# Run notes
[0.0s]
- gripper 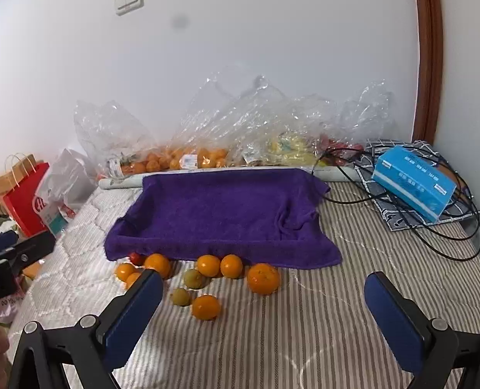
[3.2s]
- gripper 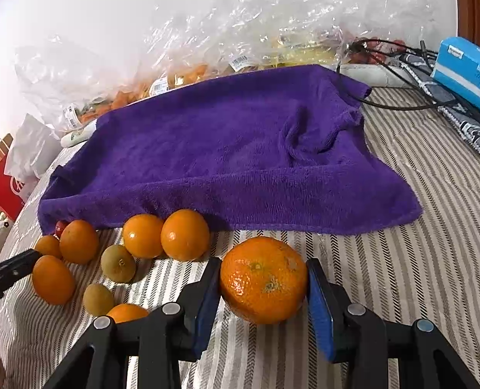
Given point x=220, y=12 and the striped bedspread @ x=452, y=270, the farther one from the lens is point x=220, y=12.
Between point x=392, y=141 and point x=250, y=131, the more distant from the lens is point x=250, y=131.
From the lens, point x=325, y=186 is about 13cm away.
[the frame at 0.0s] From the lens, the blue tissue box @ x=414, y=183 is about 33cm away.
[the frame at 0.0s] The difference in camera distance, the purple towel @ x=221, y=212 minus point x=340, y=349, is 23cm.
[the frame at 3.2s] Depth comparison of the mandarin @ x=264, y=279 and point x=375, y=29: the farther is point x=375, y=29.
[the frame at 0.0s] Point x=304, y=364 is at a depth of 21cm.
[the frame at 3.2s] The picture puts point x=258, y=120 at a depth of 25cm.
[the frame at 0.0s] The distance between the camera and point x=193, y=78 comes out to 57cm.
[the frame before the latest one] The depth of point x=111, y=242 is 38cm.
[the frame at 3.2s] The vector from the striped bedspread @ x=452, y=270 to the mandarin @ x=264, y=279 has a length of 12cm.
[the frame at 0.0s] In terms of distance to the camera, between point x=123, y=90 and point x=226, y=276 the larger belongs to point x=123, y=90.
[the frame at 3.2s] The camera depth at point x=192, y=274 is 15cm.
